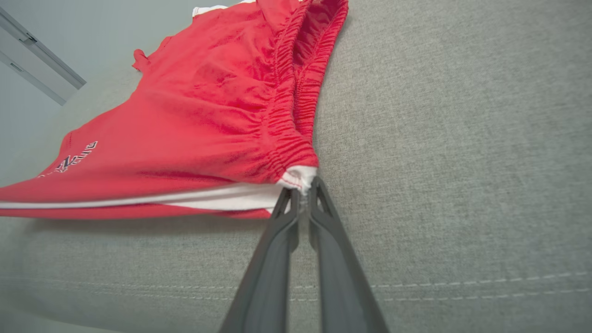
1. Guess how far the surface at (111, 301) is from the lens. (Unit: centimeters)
15.1 centimeters
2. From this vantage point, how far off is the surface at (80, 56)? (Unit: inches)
30.8 inches
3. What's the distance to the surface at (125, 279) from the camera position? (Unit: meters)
0.152 meters
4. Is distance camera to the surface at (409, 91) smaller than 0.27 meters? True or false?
true
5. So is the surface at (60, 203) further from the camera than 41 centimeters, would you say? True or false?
false
